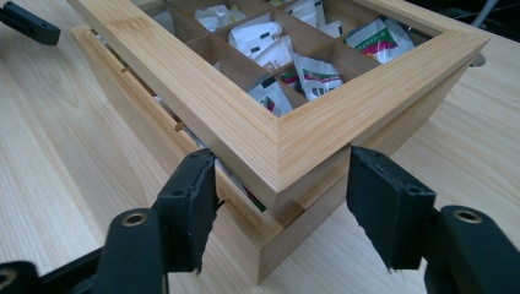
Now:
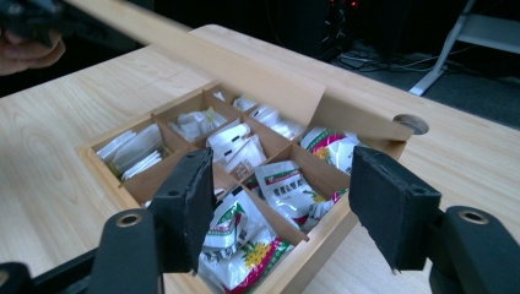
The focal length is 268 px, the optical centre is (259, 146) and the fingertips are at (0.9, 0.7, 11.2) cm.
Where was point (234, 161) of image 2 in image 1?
[263, 59]
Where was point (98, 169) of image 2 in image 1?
[99, 52]
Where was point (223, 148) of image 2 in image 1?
[249, 44]
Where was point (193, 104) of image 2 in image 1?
[213, 1]
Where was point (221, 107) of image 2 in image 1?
[247, 4]
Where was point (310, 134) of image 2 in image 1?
[358, 34]
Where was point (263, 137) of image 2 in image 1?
[297, 38]
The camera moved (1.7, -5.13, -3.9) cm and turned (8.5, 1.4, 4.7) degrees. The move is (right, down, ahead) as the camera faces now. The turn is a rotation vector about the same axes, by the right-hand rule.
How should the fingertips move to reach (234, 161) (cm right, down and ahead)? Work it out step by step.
In image 1: (263, 59)
Lens distortion: small
Without the rotation = (263, 59) rotated by (-8.5, -1.4, -4.7) degrees = (251, 101)
Shift in y = 101 − 161 = -60 px
Pixels from centre = 101 − 146 = -45 px
Depth = (focal length × move down − pixels from centre × move ahead) / shift = (268 × (-5.13) − (-45) × (-3.9)) / (-60) = (-1374.84 − 175.5) / (-60) = -1550.34 / (-60) = 25.8 cm
Right of the camera = (x − centre x) × depth / focal length = (234 − 259) × 25.8 / 268 = -2.4 cm
Down from the camera = (y − centre y) × depth / focal length = (161 − 146) × 25.8 / 268 = 1.4 cm
From the fingertips = (right, down, depth) − fingertips = (-2.4, 1.4, 25.8) − (0.9, 0.7, 11.2) = (-3.3, 0.7, 14.6) cm
Between the fingers? no
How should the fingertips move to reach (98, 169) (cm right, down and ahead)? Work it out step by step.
In image 1: (99, 52)
Lens distortion: small
Without the rotation = (99, 52) rotated by (-8.5, -1.4, -4.7) degrees = (91, 107)
Shift in y = 107 − 169 = -62 px
Pixels from centre = 107 − 146 = -39 px
Depth = (focal length × move down − pixels from centre × move ahead) / shift = (268 × (-5.13) − (-39) × (-3.9)) / (-62) = (-1374.84 − 152.1) / (-62) = -1526.94 / (-62) = 24.6 cm
Right of the camera ≈ -15.0 cm
Down from the camera ≈ 2.1 cm
From the fingertips = (right, down, depth) − fingertips = (-15.0, 2.1, 24.6) − (0.9, 0.7, 11.2) = (-15.9, 1.4, 13.4) cm
Between the fingers? no
